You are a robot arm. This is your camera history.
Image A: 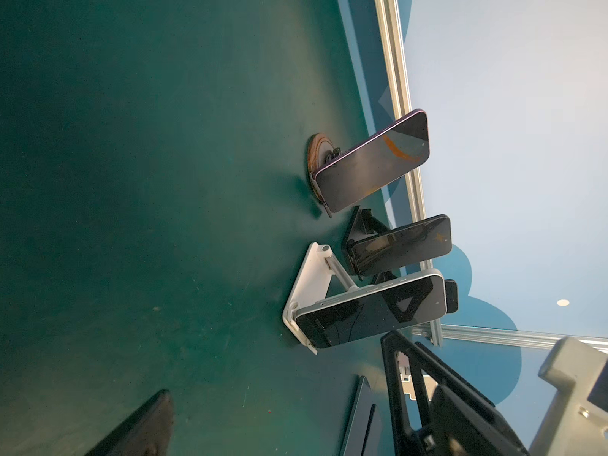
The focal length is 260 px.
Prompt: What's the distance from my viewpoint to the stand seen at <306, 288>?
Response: Somewhere near 28.5 cm.

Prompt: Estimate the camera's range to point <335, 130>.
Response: 40.2 cm.

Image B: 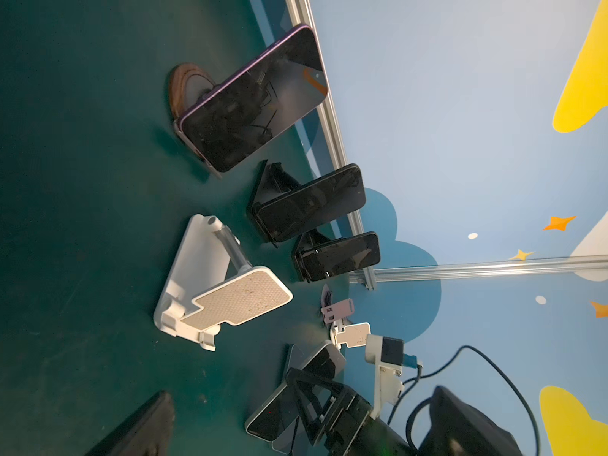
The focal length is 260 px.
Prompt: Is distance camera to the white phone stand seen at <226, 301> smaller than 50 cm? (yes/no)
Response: Yes

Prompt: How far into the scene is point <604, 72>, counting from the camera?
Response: The depth is 42.3 cm.

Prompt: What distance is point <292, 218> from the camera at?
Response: Maybe 35.5 cm.

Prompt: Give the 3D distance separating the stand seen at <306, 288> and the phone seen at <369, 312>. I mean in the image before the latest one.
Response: About 7.4 cm, straight-line.

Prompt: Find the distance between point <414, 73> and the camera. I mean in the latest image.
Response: Close to 46.6 cm.

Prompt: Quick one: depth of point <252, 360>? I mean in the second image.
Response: 31.6 cm, roughly.

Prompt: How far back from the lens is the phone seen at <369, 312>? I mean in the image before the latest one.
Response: 24.8 cm, roughly.

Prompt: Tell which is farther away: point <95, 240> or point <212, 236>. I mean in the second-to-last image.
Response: Point <212, 236> lies farther out.

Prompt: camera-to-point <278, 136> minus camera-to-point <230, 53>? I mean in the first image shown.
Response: It's 5.1 cm deeper.

